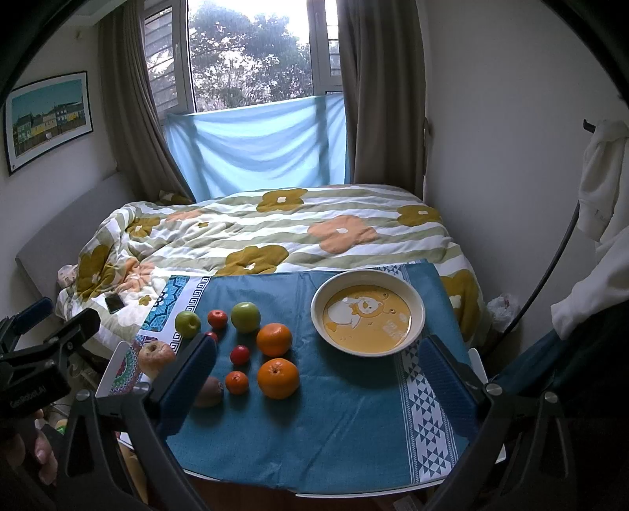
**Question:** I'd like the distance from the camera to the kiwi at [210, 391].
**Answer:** The depth is 29.1 centimetres.

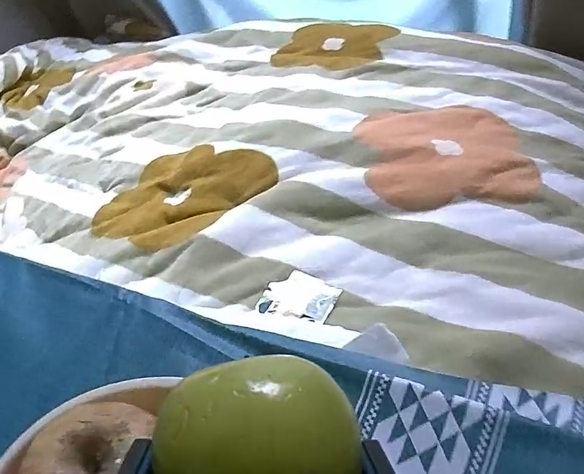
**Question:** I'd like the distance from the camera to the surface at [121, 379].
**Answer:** The depth is 21.7 centimetres.

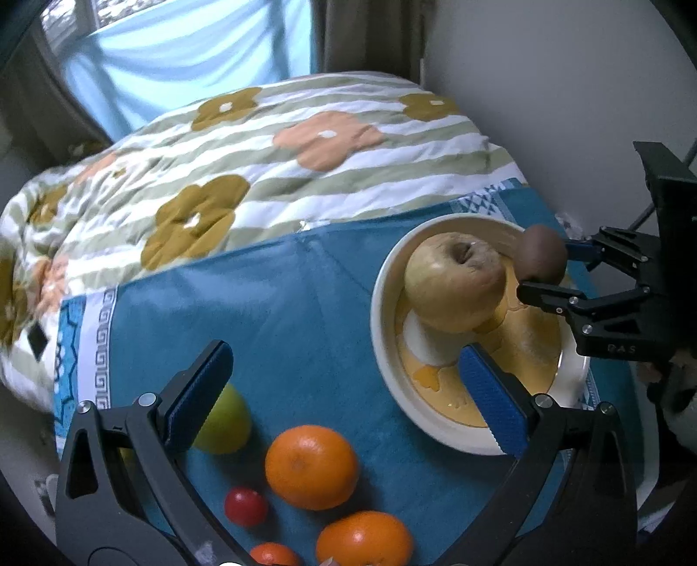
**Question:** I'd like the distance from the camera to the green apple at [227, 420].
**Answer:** The depth is 12.9 centimetres.

